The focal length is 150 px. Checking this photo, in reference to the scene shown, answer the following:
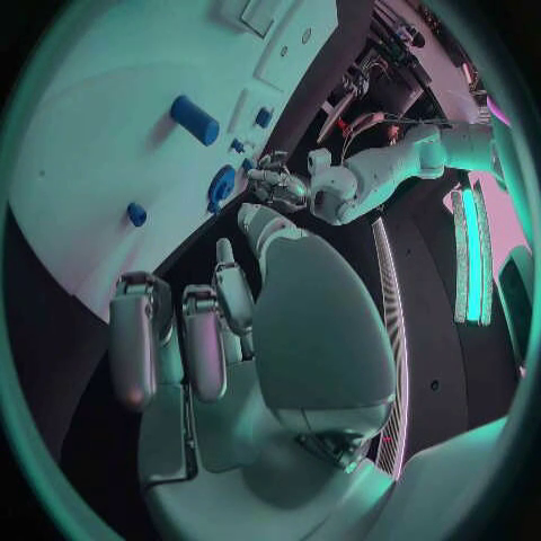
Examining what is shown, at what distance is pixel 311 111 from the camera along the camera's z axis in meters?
0.411

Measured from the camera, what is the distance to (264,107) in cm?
17.6

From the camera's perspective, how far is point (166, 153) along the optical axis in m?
0.097

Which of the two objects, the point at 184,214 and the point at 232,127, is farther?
the point at 184,214

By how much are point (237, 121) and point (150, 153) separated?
12.1cm

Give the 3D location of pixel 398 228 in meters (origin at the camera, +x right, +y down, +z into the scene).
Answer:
(1.914, -0.491, 1.686)

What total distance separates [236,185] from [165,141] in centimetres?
25.2

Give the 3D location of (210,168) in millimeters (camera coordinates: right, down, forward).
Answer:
(-81, -117, 190)

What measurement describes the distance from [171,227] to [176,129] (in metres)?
0.127

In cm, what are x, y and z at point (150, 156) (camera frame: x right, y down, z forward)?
(-8.8, -6.9, 8.2)

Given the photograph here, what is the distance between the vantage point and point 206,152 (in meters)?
0.158

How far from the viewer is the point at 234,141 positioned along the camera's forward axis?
19.4 centimetres

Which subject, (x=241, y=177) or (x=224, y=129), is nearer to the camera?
(x=224, y=129)

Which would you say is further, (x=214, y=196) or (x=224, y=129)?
(x=214, y=196)

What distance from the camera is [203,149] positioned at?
0.147 metres

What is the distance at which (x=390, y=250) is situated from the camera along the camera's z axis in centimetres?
169.0

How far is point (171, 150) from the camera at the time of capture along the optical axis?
0.329ft

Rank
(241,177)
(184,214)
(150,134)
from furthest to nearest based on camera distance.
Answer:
1. (241,177)
2. (184,214)
3. (150,134)

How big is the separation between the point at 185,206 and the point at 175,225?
0.092ft

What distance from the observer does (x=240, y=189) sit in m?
0.377

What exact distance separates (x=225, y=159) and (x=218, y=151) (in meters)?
0.035

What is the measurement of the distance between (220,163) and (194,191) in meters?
0.055

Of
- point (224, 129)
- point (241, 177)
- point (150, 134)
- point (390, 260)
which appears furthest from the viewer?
point (390, 260)
